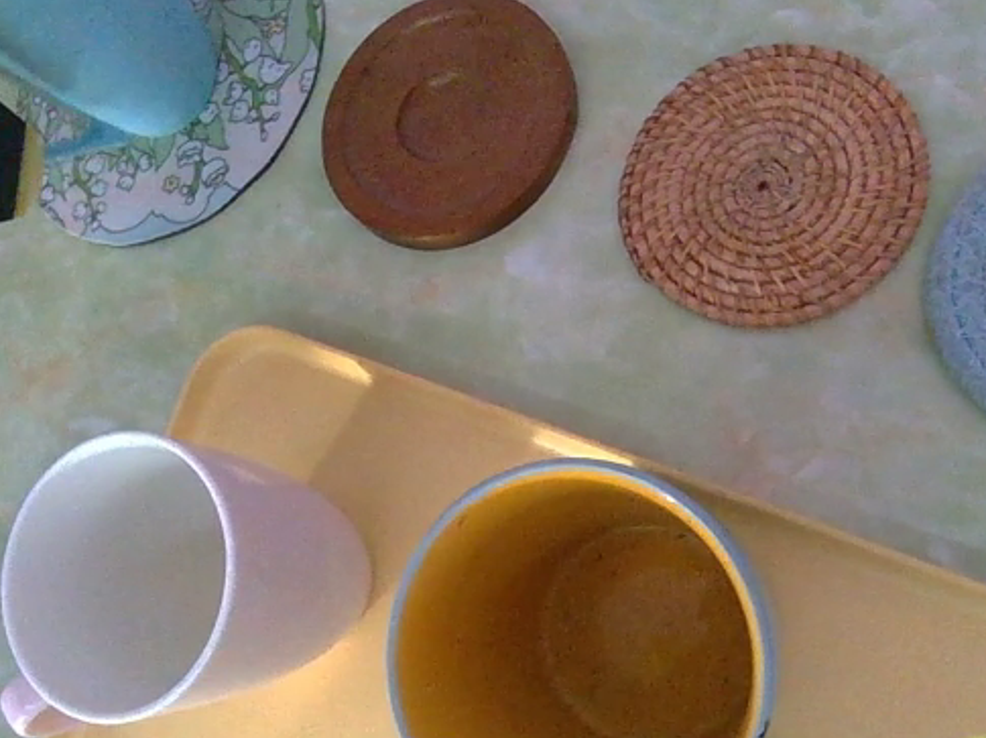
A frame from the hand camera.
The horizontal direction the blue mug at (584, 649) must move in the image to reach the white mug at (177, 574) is left.
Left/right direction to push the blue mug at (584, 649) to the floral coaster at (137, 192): left.
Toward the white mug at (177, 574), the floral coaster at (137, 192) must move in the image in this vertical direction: down.
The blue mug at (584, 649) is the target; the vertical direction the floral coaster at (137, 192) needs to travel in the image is down.
